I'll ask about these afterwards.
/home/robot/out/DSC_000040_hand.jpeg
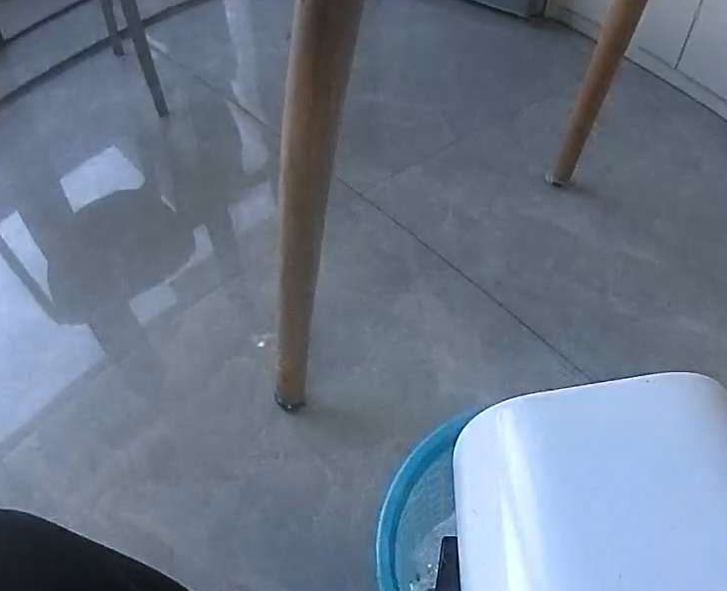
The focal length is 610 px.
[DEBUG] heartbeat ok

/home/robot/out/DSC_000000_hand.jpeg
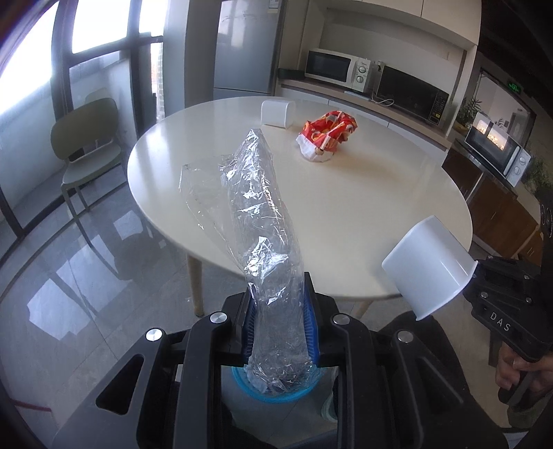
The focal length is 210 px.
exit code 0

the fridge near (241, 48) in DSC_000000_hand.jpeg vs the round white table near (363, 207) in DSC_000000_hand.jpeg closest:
the round white table
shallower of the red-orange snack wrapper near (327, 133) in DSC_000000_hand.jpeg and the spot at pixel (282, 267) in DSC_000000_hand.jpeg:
the spot at pixel (282, 267) in DSC_000000_hand.jpeg
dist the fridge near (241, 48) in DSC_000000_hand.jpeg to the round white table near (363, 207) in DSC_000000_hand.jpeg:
57.5 inches
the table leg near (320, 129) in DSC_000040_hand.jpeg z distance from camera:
20.8 inches
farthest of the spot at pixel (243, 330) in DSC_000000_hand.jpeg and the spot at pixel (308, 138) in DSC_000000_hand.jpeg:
the spot at pixel (308, 138) in DSC_000000_hand.jpeg
